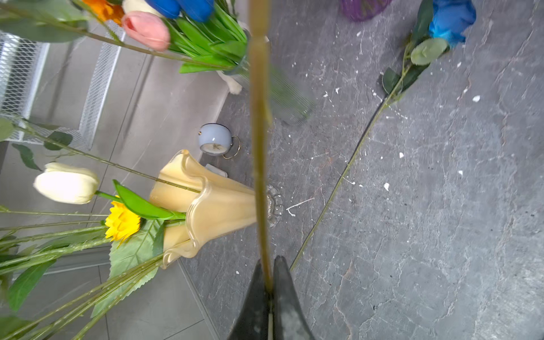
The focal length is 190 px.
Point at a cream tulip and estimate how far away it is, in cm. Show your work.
Location: (67, 183)
Edges: (62, 202), (70, 165)
Apparent span = √((70 − 62)² + (202 − 165)²) = 38 px
Physical span ≈ 3.5 cm
Distance from the camera = focal length × physical span / apparent span = 190 × 3.5 / 38 = 17.5 cm
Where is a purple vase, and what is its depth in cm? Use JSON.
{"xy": [356, 13], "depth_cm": 38.0}
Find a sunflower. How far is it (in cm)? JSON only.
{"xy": [121, 221], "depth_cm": 24.8}
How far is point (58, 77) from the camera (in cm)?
38.1
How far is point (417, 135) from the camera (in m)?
0.297
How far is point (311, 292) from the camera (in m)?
0.352
